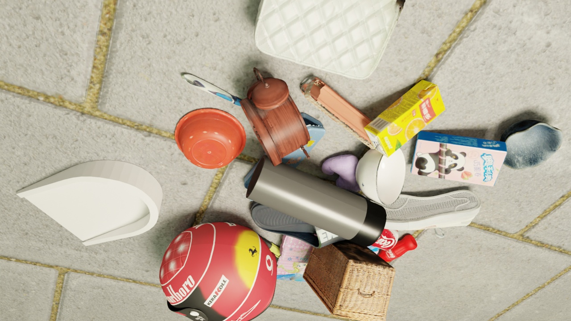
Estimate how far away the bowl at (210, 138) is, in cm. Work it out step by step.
Endpoints: (174, 138), (246, 138)
Real span: about 12.9 cm
Apparent span = 246 - 174 = 72 px
Focal length: about 410 px
Distance = focal length * real span / apparent span = 410 * 12.9 / 72 = 73.5 cm
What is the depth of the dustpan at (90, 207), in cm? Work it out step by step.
Endpoints: (35, 206), (158, 181)
Real span: about 25.2 cm
Apparent span = sqrt((158 - 35)^2 + (206 - 181)^2) = 126 px
Distance = focal length * real span / apparent span = 410 * 25.2 / 126 = 82.0 cm
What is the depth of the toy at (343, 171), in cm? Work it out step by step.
Endpoints: (321, 166), (356, 166)
Real span: about 7.0 cm
Apparent span = 356 - 321 = 35 px
Distance = focal length * real span / apparent span = 410 * 7.0 / 35 = 82.0 cm
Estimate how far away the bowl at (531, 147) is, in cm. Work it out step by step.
Endpoints: (500, 140), (562, 140)
Real span: about 11.6 cm
Apparent span = 562 - 500 = 62 px
Distance = focal length * real span / apparent span = 410 * 11.6 / 62 = 76.7 cm
